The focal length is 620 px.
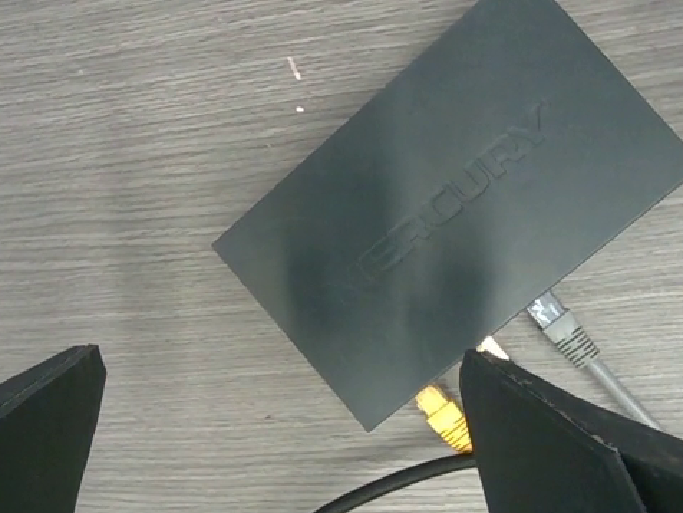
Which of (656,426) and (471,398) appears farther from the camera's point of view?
(656,426)

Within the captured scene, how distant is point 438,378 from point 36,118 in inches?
8.64

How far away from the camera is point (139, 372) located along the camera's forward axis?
0.924 ft

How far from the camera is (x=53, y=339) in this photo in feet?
0.94

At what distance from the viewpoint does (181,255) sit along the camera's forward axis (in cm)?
27.8

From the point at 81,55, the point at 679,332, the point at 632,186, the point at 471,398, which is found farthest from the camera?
the point at 81,55

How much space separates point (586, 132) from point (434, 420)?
0.12 metres

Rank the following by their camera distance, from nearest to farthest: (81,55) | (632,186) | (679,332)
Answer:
1. (632,186)
2. (679,332)
3. (81,55)

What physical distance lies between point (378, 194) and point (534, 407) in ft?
0.48

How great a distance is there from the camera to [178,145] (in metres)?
0.28

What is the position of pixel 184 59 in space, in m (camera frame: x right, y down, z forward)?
(-0.071, -0.088, 0.276)

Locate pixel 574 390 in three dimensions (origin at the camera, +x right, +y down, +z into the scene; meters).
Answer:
(0.097, 0.056, 0.264)

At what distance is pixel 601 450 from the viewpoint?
87mm

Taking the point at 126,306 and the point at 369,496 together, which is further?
the point at 126,306

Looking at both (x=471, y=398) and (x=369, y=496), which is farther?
(x=369, y=496)

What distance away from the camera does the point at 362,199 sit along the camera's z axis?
24.5 centimetres

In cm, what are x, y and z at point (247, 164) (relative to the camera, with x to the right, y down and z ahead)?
(-4.2, -4.0, 27.4)

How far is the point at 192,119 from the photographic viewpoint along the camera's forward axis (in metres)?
0.28

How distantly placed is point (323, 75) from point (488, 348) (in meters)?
0.13

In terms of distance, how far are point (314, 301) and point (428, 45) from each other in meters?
0.12

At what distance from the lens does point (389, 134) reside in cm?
24.4

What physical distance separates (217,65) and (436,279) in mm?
134

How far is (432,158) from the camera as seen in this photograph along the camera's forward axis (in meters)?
0.24
